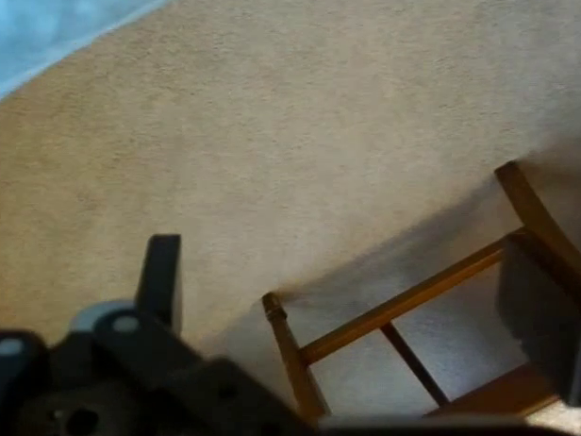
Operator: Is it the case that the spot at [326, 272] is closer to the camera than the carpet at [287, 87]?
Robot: no
